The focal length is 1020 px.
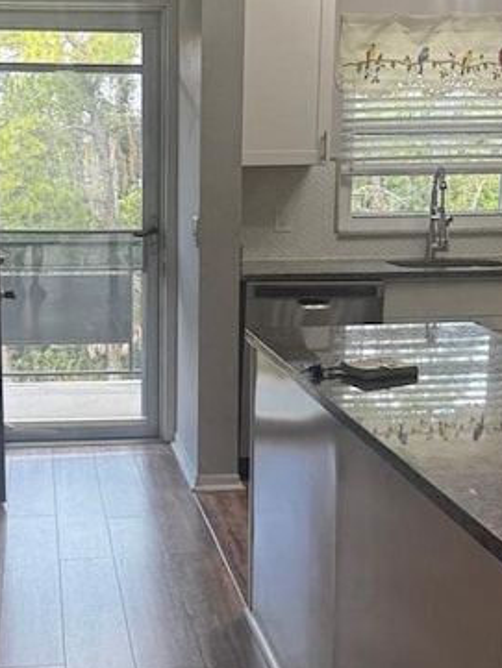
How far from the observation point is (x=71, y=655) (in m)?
2.83

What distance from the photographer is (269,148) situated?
444cm

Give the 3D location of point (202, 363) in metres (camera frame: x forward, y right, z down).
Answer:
(4.25, -0.20, 0.13)

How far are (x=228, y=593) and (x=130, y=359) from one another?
197 cm

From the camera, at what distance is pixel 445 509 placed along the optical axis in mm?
1565

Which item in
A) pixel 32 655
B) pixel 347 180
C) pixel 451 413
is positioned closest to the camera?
pixel 451 413

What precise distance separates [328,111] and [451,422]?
9.00ft

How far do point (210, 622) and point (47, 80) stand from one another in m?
2.77

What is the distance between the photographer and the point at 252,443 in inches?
118

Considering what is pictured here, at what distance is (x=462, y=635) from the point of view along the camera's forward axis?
5.08ft

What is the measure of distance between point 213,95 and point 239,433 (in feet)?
4.57

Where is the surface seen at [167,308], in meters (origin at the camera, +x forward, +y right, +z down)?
(4.92, -0.41, -0.12)

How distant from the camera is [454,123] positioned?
5.06 m

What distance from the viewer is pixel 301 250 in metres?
4.96

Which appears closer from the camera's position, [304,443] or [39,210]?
[304,443]

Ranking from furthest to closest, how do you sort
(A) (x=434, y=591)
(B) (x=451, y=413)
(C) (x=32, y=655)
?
(C) (x=32, y=655), (B) (x=451, y=413), (A) (x=434, y=591)

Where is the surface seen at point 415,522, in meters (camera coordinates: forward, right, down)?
(1.72, 0.27, 0.32)

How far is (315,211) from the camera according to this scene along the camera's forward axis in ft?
16.2

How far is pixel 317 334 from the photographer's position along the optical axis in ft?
9.27

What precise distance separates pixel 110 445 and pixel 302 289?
130cm

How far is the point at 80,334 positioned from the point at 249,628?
7.50 ft

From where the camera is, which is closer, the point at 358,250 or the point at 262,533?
the point at 262,533

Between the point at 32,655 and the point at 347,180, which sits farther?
the point at 347,180
